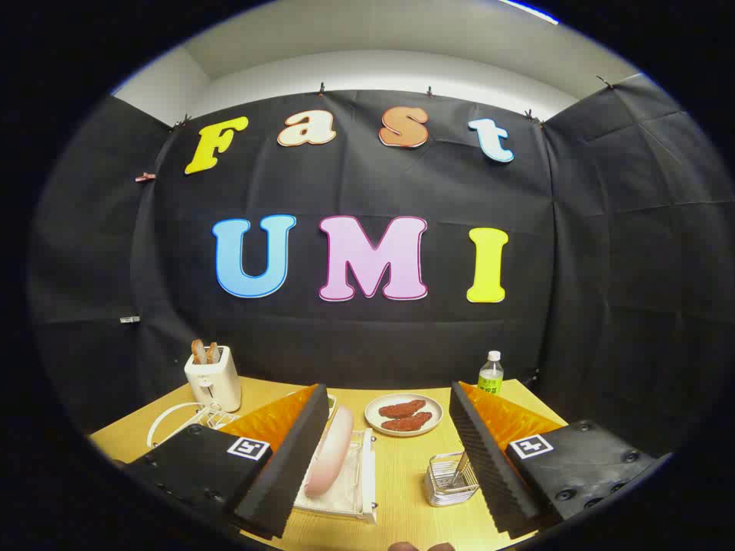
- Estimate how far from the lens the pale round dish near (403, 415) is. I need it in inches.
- ~20.4 inches
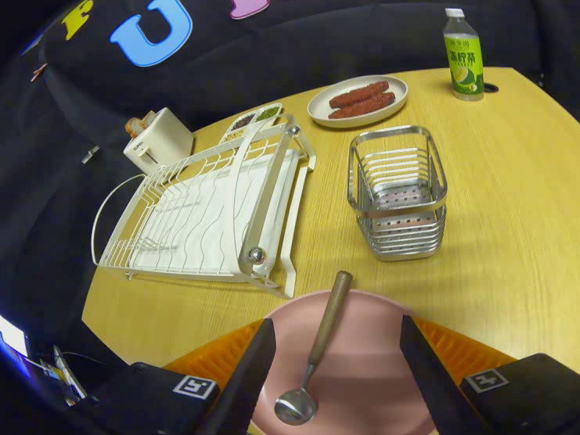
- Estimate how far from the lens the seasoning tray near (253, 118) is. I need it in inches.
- ~22.5 inches
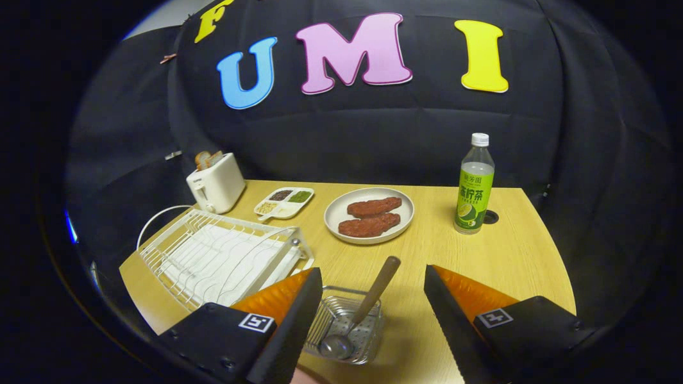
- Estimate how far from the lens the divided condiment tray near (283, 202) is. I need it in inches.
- ~22.2 inches
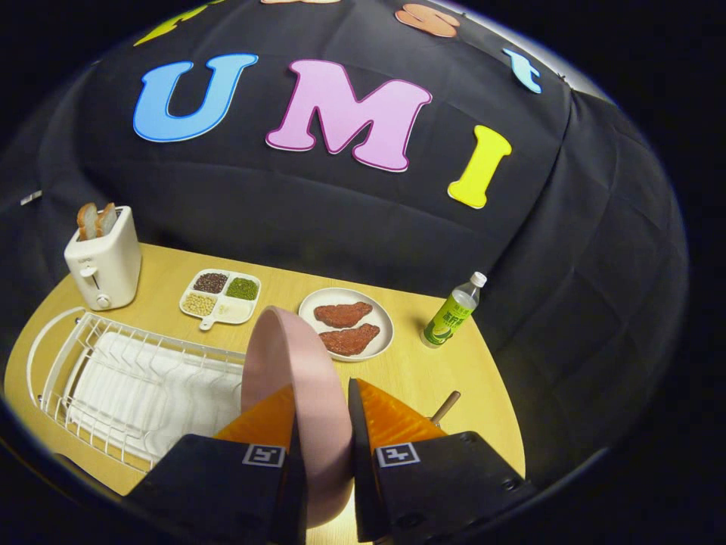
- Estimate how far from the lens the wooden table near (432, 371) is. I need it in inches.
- ~17.8 inches
